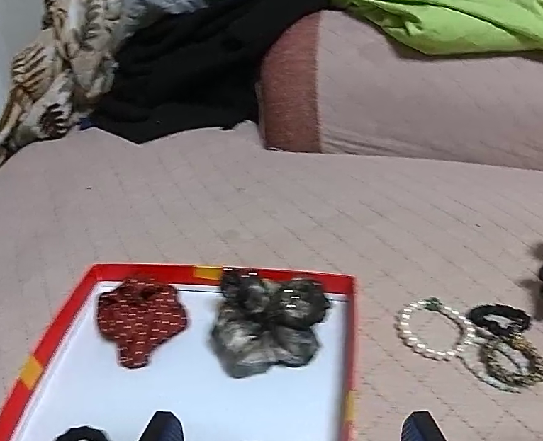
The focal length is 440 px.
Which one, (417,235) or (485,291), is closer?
(485,291)

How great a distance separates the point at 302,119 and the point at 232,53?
169 millimetres

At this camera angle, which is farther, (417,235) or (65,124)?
(65,124)

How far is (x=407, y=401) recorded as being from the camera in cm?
29.5

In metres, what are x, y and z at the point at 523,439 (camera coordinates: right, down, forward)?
(0.187, 0.154, 0.252)

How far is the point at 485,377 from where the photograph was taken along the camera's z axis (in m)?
0.303

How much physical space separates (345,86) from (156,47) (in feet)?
1.156

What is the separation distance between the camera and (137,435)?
27.9 cm

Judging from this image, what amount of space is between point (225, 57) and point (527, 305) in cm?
58.6

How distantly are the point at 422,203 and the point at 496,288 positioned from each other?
0.161 meters

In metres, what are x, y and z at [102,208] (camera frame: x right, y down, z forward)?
(-0.232, -0.023, 0.573)

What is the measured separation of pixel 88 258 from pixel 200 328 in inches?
7.86

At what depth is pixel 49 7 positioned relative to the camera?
30.84 inches

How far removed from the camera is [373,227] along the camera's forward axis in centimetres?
48.3

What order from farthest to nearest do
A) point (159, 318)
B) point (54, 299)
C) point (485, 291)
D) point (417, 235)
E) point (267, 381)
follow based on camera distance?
point (417, 235), point (54, 299), point (485, 291), point (159, 318), point (267, 381)

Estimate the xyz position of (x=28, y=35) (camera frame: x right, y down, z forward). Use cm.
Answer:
(-65.3, -53.9, 98.5)

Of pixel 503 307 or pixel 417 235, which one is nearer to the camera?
pixel 503 307

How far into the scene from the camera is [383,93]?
0.635 meters

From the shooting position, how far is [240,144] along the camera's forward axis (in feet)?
2.298

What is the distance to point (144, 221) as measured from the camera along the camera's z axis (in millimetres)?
536

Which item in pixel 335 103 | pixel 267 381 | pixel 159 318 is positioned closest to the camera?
pixel 267 381

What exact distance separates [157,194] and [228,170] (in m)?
0.110

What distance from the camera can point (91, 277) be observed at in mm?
413
